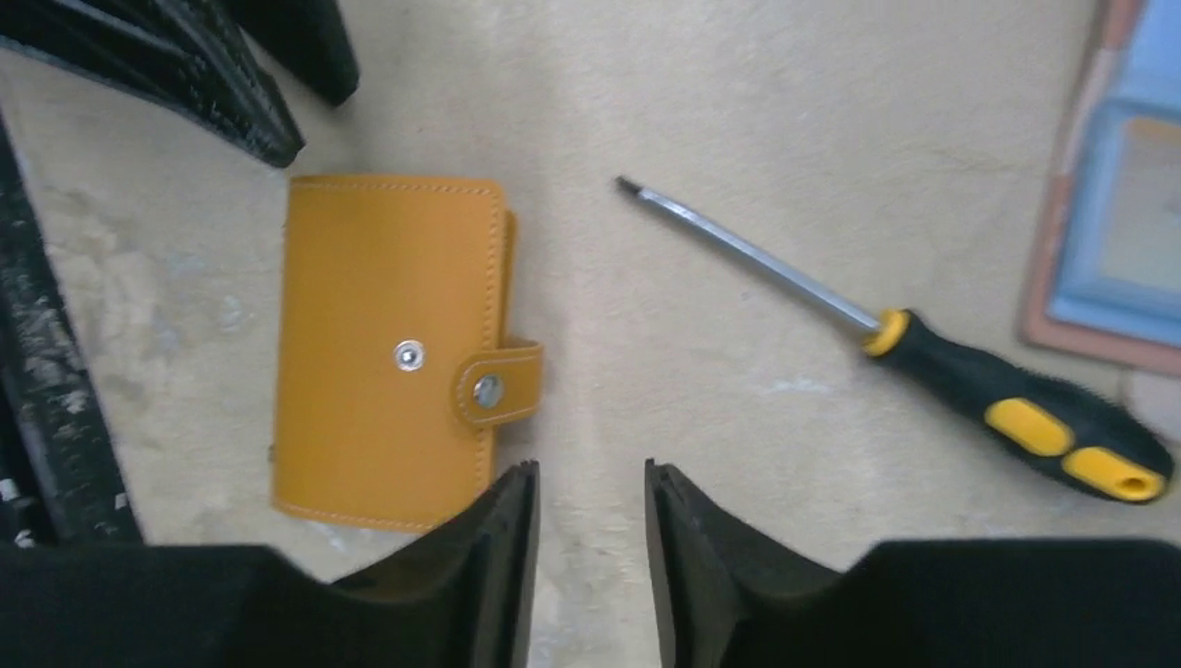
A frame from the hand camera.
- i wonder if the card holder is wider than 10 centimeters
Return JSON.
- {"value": false}
